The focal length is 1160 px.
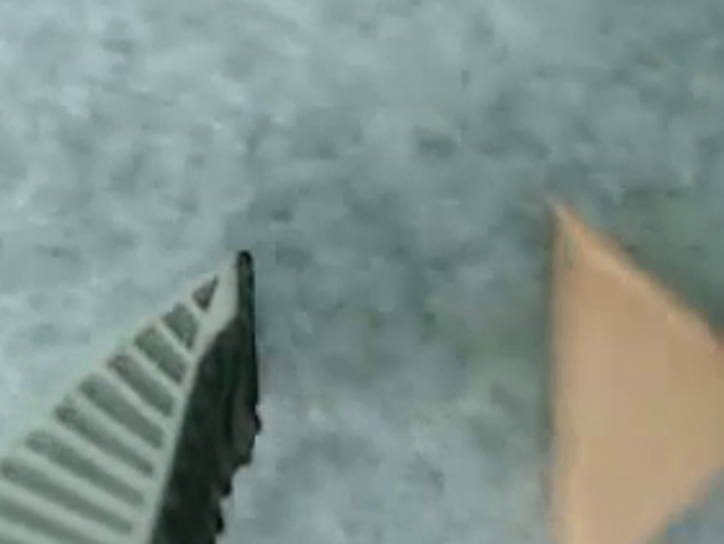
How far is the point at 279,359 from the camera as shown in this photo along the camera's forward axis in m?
0.13

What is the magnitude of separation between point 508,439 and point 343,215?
34mm

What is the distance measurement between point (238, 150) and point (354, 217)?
0.54 inches

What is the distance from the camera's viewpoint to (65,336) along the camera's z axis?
126 millimetres

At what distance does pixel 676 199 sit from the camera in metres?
0.12

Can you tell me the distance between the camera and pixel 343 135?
11.4 centimetres

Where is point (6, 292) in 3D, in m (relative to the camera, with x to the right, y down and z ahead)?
(-0.037, 0.002, 0.124)

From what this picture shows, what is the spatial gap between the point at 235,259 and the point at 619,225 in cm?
3.9

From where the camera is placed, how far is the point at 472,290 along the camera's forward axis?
0.12m

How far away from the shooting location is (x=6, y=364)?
12.8cm

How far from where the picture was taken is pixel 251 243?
0.12m

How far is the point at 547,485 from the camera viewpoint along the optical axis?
5.33 inches

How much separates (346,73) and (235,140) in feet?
0.04

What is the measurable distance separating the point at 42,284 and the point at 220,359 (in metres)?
0.03

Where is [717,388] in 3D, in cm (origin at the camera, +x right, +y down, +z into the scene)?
(3.5, 1.1, 11.6)

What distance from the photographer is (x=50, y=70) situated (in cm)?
11.1

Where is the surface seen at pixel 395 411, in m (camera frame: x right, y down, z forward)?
(0.004, 0.015, 0.131)

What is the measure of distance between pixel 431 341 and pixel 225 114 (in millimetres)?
34
